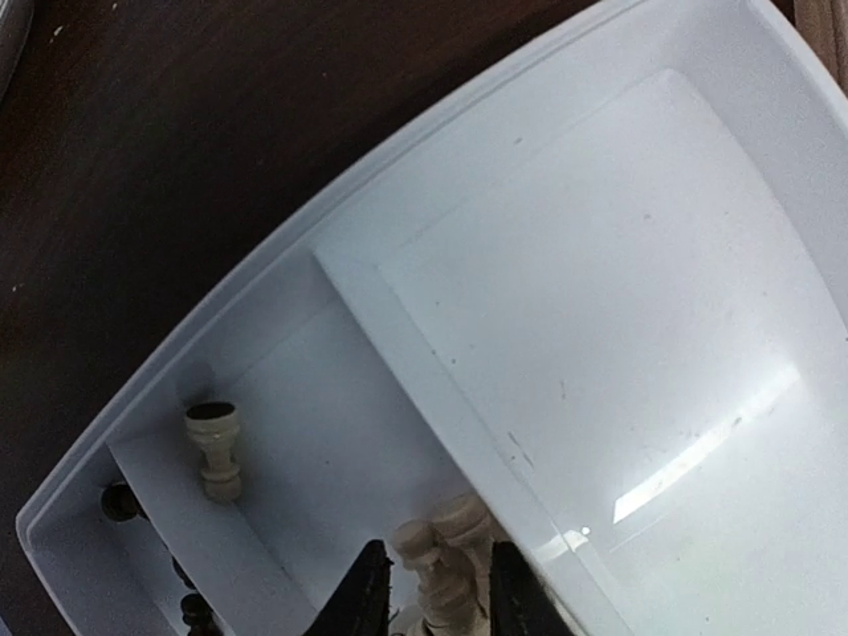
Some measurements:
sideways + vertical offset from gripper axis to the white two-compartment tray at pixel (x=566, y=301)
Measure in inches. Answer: 1.2 right, 2.0 up
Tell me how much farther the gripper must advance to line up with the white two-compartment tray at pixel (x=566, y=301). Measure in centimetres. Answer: 3.4
